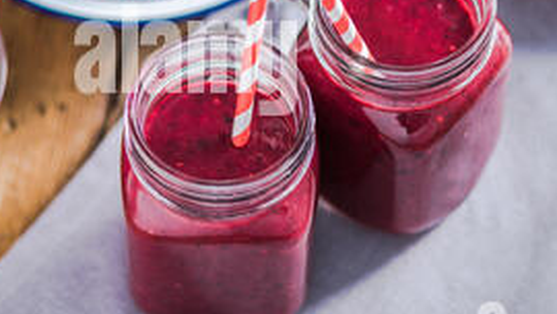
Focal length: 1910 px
Judging by the image, how wide do you think the jar rim at 217,189 is?
A) 0.070 m
B) 0.036 m
Answer:
A) 0.070 m
What distance is the jar rim at 217,189 from the camera at?
A) 2.634 m
B) 0.694 m
C) 1.082 m
D) 1.688 m
Answer:
B) 0.694 m
